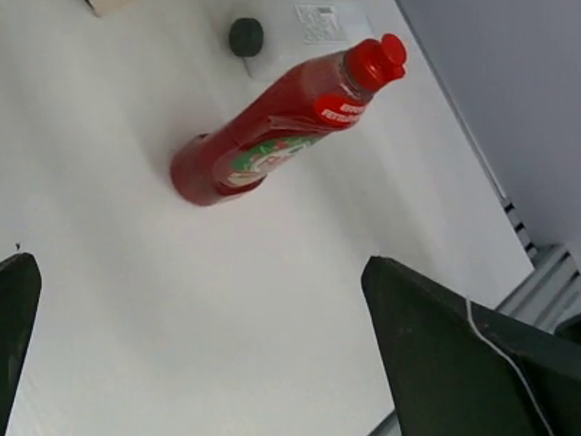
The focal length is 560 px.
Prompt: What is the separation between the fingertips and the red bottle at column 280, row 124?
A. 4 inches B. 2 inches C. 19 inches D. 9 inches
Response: D. 9 inches

